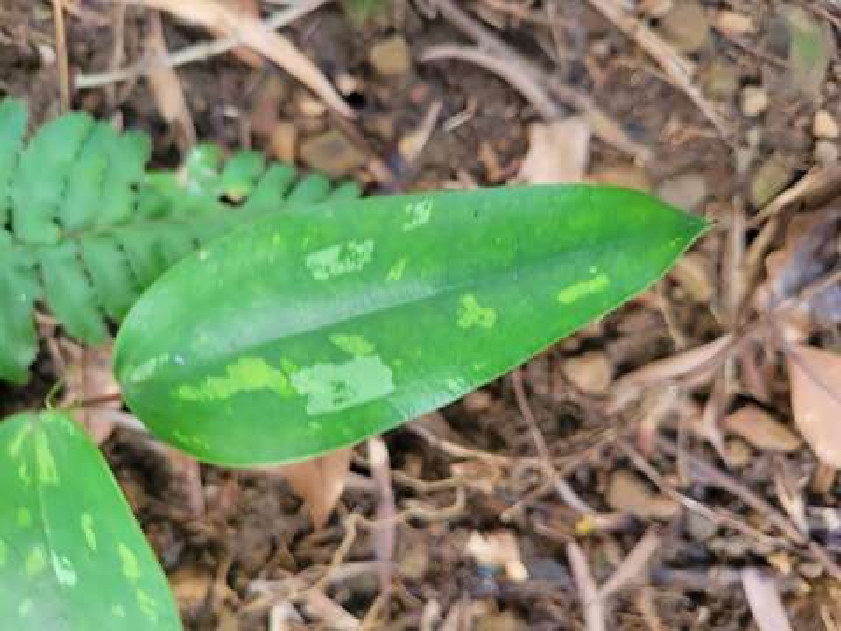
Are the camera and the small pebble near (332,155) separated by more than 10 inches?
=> Yes.
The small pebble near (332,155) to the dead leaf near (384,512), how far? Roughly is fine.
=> Around 3 inches.
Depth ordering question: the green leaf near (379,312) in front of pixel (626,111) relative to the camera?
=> Yes.
